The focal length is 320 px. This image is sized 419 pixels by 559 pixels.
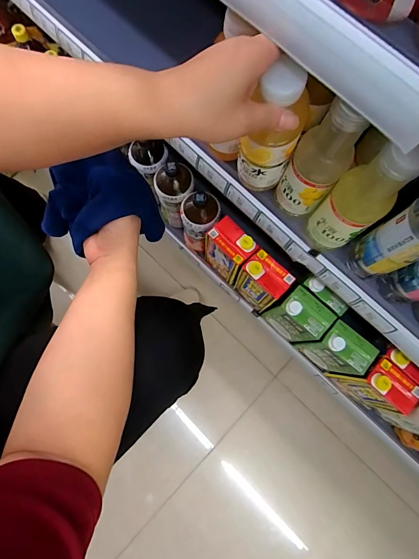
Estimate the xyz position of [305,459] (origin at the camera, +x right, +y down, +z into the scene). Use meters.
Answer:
(0.262, 0.488, 0.863)

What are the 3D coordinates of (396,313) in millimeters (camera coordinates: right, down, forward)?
(260, 47, 441)

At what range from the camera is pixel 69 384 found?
11.05 inches

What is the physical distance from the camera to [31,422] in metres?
0.273

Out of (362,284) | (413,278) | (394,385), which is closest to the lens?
(413,278)

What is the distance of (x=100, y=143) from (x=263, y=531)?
0.948 meters

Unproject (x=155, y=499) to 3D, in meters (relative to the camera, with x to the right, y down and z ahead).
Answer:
(-0.137, 0.558, 0.807)

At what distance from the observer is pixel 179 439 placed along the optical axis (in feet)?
2.621

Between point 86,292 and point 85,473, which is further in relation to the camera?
point 86,292

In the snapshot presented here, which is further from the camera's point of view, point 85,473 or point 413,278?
point 413,278

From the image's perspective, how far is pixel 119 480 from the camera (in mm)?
773

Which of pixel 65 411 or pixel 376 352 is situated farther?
pixel 376 352

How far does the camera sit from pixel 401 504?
2.793 ft

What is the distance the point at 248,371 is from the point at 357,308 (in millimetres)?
469

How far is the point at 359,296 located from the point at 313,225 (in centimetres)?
12.9

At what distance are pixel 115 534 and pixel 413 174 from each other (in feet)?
3.152

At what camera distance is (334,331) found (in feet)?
1.914

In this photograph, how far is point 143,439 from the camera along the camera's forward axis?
79.8cm

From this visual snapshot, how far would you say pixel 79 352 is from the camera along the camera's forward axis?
0.295 meters

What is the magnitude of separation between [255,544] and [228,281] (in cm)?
67.2

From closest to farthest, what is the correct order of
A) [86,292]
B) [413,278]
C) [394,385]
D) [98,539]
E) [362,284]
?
[86,292] < [413,278] < [362,284] < [394,385] < [98,539]

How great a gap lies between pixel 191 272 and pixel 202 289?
0.194ft

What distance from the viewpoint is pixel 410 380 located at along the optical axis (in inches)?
22.46
